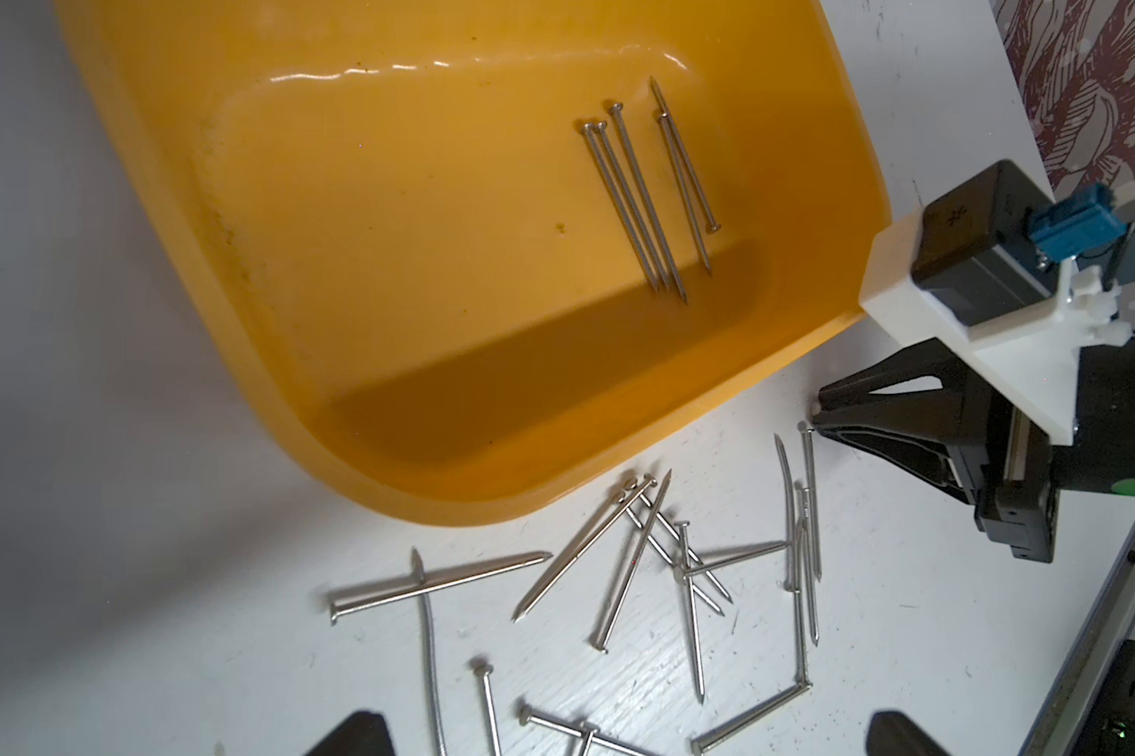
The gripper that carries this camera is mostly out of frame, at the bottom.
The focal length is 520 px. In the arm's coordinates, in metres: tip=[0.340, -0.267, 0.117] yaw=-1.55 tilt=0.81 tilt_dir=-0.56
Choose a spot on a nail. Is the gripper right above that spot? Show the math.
Nail: at (481, 670)
Where the gripper would land: (486, 642)
Gap right in the image ≈ -0.002 m
Gap up in the image ≈ -0.008 m
Image right, in the arm's axes = (cos(yaw), sin(yaw)) = (cos(-1.55), sin(-1.55)) = (0.021, -1.000)
Image up, in the arm's axes = (-sin(yaw), cos(yaw)) = (1.000, 0.021)
Move = gap right × image right + gap up × image up = -0.002 × (0.021, -1.000) + (-0.008) × (1.000, 0.021) = (-0.008, 0.002) m
New position = tip + move = (0.340, -0.267) + (-0.008, 0.002) = (0.332, -0.265) m
Distance to move = √((-0.008)² + 0.002²) = 0.008 m
Lined up (within 0.02 m)? 0.008 < 0.02, so yes
